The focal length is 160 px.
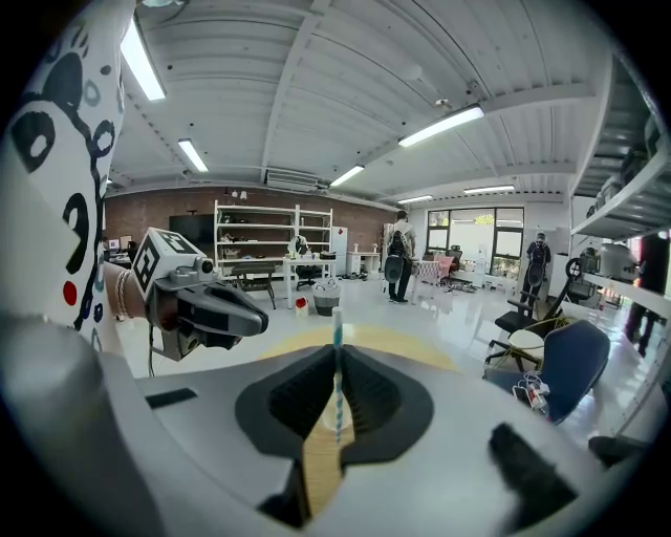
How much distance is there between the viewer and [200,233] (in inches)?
131.07

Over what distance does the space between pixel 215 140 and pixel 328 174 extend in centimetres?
285.6

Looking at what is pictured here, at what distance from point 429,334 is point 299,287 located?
2.773 m

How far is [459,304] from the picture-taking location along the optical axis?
2.833 meters

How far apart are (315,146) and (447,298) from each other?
4.340 m

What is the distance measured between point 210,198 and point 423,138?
5054 millimetres

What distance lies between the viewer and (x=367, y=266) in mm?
5972

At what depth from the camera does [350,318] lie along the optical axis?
2.353m

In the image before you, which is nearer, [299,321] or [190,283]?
[190,283]

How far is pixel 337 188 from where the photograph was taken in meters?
4.903

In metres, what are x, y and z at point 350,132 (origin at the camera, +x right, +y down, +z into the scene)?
(0.226, -2.328, 2.239)

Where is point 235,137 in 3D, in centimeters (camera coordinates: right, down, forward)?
(-186.6, -238.0, 211.3)

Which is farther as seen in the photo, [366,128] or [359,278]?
[359,278]

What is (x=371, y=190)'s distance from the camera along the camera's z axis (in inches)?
192.79

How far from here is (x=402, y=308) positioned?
8.894ft

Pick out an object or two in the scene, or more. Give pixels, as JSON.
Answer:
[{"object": "thin blue-and-white striped straw", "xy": [337, 326]}]

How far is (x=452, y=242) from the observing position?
195.67 inches
